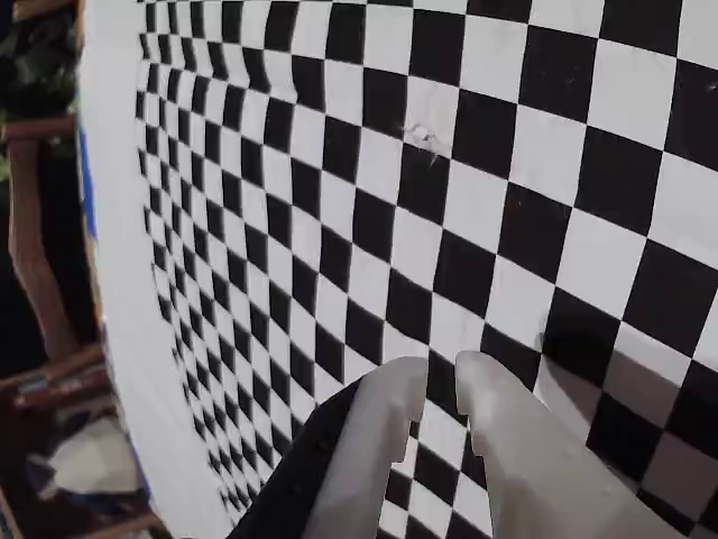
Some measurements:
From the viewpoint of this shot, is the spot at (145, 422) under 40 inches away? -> Yes
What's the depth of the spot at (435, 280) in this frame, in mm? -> 179 millimetres
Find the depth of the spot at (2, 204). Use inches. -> 33 inches
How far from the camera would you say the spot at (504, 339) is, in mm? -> 163 millimetres
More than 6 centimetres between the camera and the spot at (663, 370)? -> Yes
